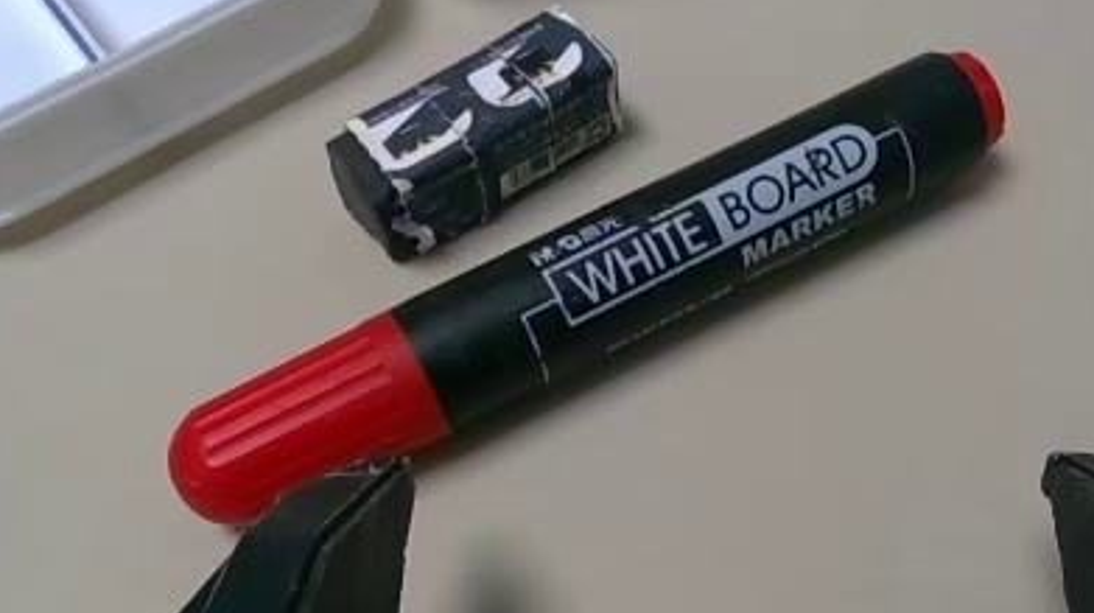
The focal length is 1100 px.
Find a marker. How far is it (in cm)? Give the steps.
Position in the image: (661, 267)
Edges: (178, 492), (1001, 92)
Size in the image = √((1001 - 178)² + (492 - 92)²) = 915 px
Real size ≈ 12.4 cm
Distance = focal length × real size / size in the image = 1100 × 12.4 / 915 = 14.9 cm
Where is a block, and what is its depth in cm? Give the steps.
Position in the image: (477, 135)
Edges: (350, 208), (614, 62)
Size in the image = √((614 - 350)² + (208 - 62)²) = 302 px
Real size ≈ 4.4 cm
Distance = focal length × real size / size in the image = 1100 × 4.4 / 302 = 16.0 cm
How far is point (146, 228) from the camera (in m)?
0.166
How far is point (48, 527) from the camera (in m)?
0.145
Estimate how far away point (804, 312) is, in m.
0.159
